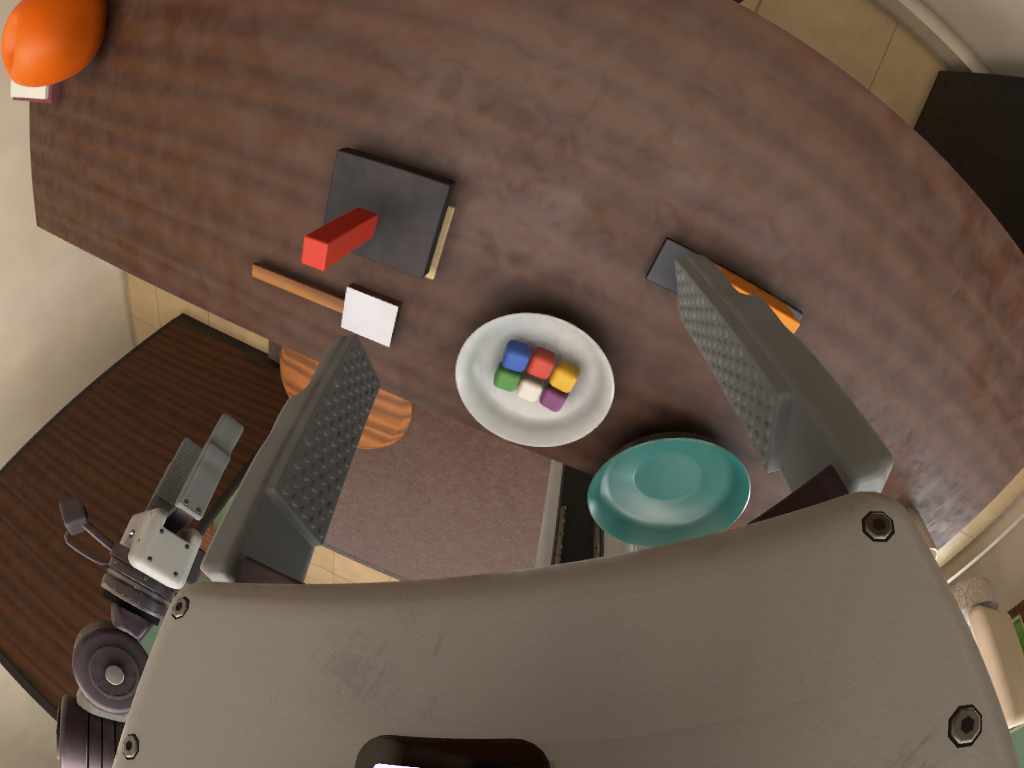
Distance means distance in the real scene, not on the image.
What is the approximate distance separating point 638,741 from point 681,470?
0.607 metres

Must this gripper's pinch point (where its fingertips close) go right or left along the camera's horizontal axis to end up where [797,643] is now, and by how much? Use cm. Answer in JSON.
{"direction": "right", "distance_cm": 2.5}

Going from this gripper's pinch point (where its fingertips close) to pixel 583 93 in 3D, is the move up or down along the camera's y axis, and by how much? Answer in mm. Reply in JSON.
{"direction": "up", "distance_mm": 252}

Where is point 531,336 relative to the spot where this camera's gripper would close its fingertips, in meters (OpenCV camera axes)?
(0.021, -0.035, 0.371)

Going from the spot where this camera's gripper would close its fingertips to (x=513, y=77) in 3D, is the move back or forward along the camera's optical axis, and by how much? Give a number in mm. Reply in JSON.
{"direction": "forward", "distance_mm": 222}

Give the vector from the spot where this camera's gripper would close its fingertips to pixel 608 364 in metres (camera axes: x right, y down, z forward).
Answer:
(0.100, -0.001, 0.330)

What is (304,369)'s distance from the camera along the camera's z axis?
3.614ft

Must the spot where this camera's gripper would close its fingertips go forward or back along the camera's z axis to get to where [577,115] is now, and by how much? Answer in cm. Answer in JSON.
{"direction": "forward", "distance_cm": 23.4}

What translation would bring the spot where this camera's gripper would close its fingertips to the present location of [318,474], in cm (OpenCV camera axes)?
(-5.1, 4.2, -3.5)

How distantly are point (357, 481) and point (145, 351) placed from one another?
4.156ft

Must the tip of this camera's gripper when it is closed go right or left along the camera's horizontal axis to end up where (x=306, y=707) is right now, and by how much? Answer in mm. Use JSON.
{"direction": "left", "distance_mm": 24}

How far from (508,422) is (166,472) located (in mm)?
403

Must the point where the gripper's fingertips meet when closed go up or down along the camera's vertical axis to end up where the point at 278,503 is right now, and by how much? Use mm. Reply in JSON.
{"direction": "down", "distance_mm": 47}

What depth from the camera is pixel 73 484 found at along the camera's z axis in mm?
1067

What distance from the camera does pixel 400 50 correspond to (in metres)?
0.364

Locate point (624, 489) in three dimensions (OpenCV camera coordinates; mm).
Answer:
(158, 149, 621)

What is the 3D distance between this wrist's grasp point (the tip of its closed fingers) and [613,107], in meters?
0.340

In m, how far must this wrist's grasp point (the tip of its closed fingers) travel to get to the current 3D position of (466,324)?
0.396

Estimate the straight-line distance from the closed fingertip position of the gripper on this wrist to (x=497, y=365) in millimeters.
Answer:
401

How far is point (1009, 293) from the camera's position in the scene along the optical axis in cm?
33.3
